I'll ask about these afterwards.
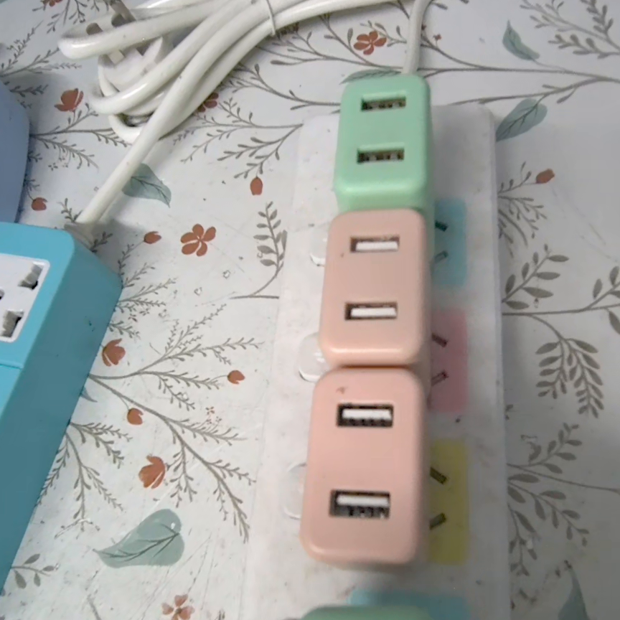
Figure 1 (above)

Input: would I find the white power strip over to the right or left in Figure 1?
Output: right
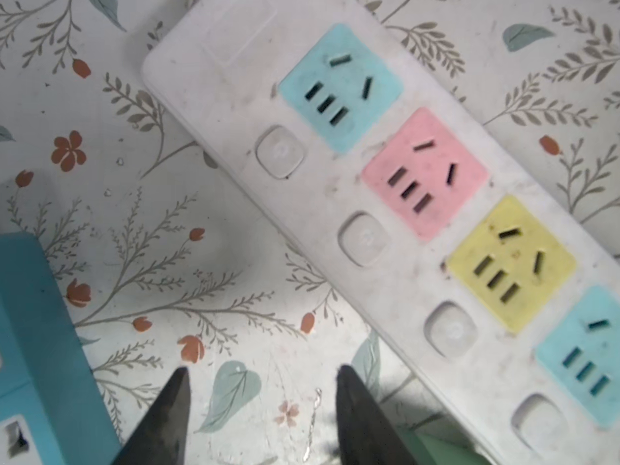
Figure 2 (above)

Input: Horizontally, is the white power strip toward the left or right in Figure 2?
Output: right
